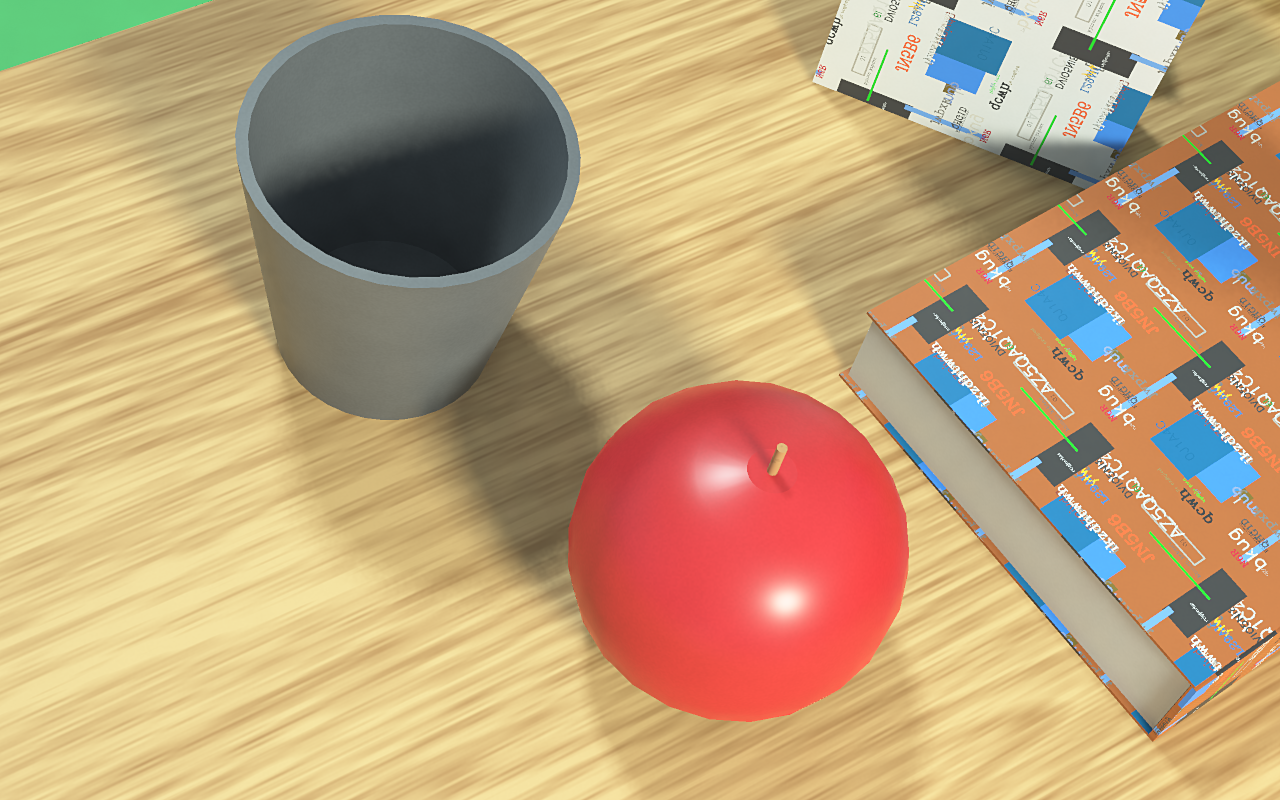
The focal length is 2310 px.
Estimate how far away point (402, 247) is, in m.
0.627
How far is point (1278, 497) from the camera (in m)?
0.599
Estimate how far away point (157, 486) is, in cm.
58.0
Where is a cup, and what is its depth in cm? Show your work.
Pixel: (400, 196)
Opposite edges: (377, 15), (461, 395)
Size in the image = √((461 − 377)² + (395 − 15)²) = 389 px
Actual size ≈ 10.0 cm
Distance from the camera = focal length × actual size ÷ size in the image = 2310 × 10.0 ÷ 389 = 59.4 cm
